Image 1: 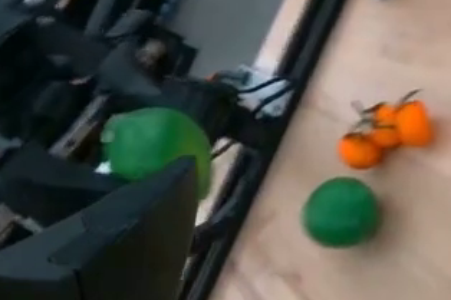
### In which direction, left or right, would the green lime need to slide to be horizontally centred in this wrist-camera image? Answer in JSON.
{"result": "left"}

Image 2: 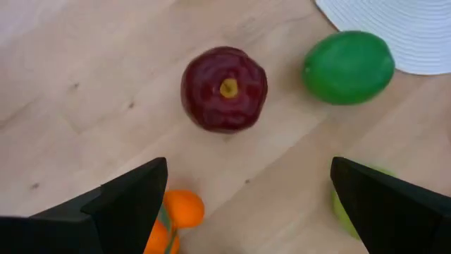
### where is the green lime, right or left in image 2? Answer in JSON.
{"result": "right"}

